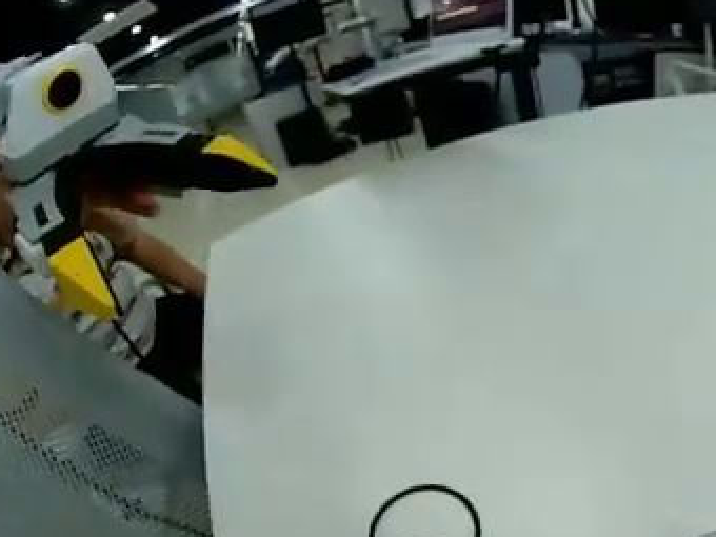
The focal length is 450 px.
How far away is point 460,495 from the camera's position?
0.155 m

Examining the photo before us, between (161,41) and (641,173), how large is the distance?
20.573 ft

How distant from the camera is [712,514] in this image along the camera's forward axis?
0.343 ft

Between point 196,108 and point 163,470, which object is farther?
point 196,108

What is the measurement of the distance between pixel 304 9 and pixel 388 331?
12.754 ft

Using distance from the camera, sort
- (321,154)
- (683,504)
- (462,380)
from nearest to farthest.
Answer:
(683,504)
(462,380)
(321,154)

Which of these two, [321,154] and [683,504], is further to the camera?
[321,154]

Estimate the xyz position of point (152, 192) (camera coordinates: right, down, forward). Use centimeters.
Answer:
(-12.9, -5.2, 25.6)

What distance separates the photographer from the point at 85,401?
0.211m

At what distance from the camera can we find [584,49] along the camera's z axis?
1.696 meters

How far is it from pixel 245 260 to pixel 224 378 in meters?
0.175

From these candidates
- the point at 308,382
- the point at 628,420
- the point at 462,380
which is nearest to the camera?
the point at 628,420

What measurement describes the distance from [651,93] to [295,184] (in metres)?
2.577

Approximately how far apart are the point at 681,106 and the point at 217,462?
0.754 meters

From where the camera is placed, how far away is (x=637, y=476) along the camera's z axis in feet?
0.434

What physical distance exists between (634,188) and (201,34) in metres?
6.113

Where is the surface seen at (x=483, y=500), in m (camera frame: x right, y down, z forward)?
(0.047, 0.090, 0.151)

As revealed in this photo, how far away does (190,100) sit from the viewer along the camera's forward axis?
5264 mm

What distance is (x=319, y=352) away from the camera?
0.267 m

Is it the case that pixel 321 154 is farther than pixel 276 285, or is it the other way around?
pixel 321 154

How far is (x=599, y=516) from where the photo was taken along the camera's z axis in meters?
0.125

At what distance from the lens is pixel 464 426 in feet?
0.608

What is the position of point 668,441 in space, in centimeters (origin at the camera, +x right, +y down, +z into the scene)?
(12.5, 6.7, 13.9)
